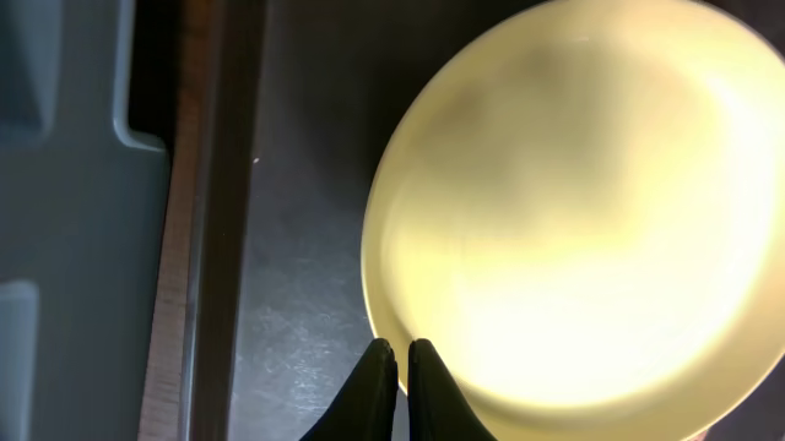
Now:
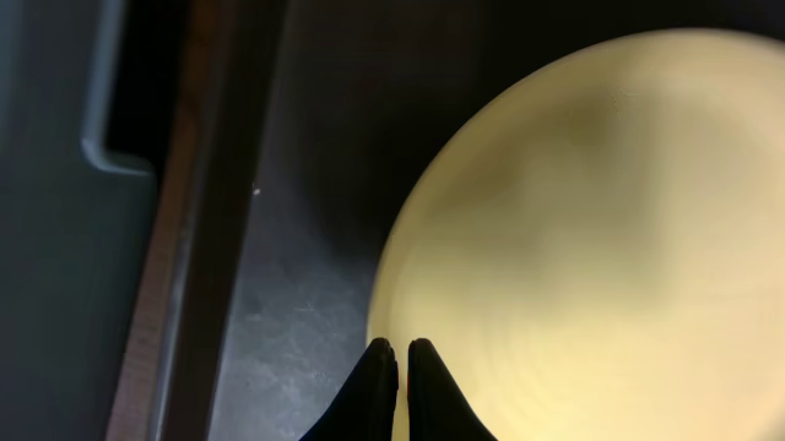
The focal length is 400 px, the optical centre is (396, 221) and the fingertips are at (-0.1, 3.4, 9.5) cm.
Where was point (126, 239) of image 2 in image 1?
[148, 209]
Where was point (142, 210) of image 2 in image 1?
[159, 183]
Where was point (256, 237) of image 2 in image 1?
[259, 199]
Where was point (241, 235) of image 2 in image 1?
[245, 199]
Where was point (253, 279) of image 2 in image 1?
[260, 237]
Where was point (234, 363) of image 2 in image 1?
[249, 313]
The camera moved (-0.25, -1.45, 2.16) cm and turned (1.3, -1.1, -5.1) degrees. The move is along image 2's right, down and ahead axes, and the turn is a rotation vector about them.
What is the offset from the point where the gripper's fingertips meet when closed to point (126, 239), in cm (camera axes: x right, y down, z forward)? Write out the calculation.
Match in image 1: (148, 209)
Lens distortion: small
Corrected for the turn = (148, 209) rotated by (-1.3, 1.1, 5.1) degrees = (160, 197)
Shift in y = 197 − 239 = -42 px
Pixels from centre = 197 − 221 = -24 px
Depth = (focal length × move down − pixels from centre × move ahead) / shift = (400 × (-1.45) − (-24) × 2.16) / (-42) = (-580 − (-51.84)) / (-42) = -528.16 / (-42) = 12.6 cm
Right of the camera = (x − centre x) × depth / focal length = (126 − 396) × 12.6 / 400 = -8.5 cm
Down from the camera = (y − centre y) × depth / focal length = (239 − 221) × 12.6 / 400 = 0.6 cm
From the fingertips = (right, down, depth) − fingertips = (-8.5, 0.6, 12.6) − (-0.1, 3.4, 9.5) = (-8.4, -2.8, 3.1) cm
Would the fingertips close on that exact spot? no
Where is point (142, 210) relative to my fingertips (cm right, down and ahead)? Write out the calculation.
Match in image 1: (159, 183)
Lens distortion: small
Corrected for the turn = (159, 183) rotated by (-1.3, 1.1, 5.1) degrees = (174, 172)
Shift in y = 172 − 210 = -38 px
Pixels from centre = 172 − 221 = -49 px
Depth = (focal length × move down − pixels from centre × move ahead) / shift = (400 × (-1.45) − (-49) × 2.16) / (-38) = (-580 − (-105.84)) / (-38) = -474.16 / (-38) = 12.5 cm
Right of the camera = (x − centre x) × depth / focal length = (142 − 396) × 12.5 / 400 = -7.9 cm
Down from the camera = (y − centre y) × depth / focal length = (210 − 221) × 12.5 / 400 = -0.3 cm
From the fingertips = (right, down, depth) − fingertips = (-7.9, -0.3, 12.5) − (-0.1, 3.4, 9.5) = (-7.8, -3.7, 3.0) cm
Would the fingertips close on that exact spot? no
